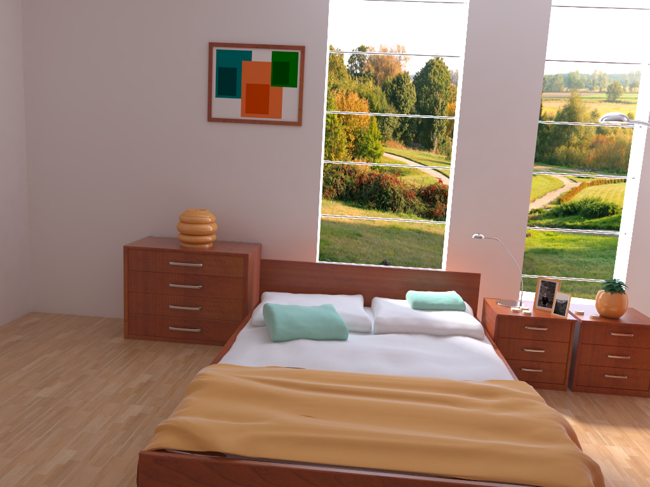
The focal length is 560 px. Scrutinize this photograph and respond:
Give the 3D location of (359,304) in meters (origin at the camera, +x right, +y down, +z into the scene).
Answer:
(0.21, 0.37, 3.39)

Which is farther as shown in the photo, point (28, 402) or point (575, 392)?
point (575, 392)

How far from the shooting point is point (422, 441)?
6.22 ft

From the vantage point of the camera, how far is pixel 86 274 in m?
4.08

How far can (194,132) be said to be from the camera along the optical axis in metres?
3.85

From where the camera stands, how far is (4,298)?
3.84 meters

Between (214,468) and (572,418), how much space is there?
196 cm

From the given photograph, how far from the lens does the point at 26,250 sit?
4.05m

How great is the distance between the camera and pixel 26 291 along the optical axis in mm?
4078

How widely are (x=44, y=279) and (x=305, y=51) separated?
2.49 meters

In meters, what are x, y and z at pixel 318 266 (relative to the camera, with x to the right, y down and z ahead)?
(-0.04, 0.15, 3.67)

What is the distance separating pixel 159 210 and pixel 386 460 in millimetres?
2706

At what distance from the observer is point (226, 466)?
1.78 meters

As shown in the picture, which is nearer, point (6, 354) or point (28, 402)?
point (28, 402)

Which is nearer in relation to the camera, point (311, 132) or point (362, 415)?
point (362, 415)

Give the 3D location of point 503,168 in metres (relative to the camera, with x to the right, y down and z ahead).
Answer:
(1.18, -0.50, 3.73)

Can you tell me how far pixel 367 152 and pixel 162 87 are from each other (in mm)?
2530

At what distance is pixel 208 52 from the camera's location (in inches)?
148

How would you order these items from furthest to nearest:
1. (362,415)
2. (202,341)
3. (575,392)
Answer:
(202,341) → (575,392) → (362,415)

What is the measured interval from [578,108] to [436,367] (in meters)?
3.85

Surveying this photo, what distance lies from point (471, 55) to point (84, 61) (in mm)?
2592

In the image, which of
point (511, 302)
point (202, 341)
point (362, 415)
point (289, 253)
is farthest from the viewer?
point (289, 253)

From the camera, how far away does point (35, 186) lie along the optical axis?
13.1 feet
